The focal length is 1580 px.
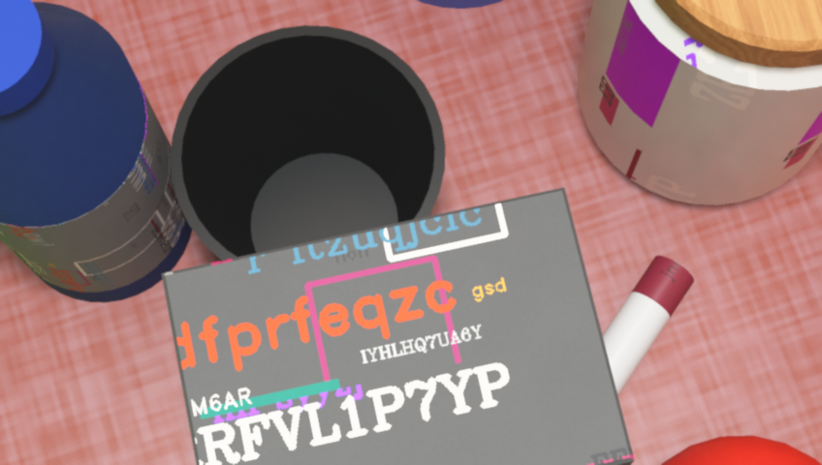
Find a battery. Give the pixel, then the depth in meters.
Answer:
(645, 316), 0.481 meters

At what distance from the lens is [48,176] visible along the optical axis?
1.284ft

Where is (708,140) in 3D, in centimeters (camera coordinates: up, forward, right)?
(2.6, 44.2, 8.3)

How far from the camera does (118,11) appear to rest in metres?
0.525

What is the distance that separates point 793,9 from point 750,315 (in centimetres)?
13.9

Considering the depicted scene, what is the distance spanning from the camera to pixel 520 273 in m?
0.331

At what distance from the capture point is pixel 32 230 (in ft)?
1.361

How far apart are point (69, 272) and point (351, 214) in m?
0.092

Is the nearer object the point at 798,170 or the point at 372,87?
the point at 372,87

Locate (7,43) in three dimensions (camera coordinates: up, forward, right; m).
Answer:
(0.043, 0.361, -0.092)

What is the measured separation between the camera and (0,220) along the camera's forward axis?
41.0 cm

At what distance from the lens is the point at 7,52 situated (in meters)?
0.361

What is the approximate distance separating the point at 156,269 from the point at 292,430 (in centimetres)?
17.7

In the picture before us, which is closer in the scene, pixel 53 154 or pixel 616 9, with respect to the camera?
pixel 53 154

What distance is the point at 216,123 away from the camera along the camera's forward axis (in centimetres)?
45.4

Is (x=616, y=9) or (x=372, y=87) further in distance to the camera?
(x=372, y=87)

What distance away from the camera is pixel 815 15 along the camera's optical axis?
38.3 cm

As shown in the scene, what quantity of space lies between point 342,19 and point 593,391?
23.2 centimetres
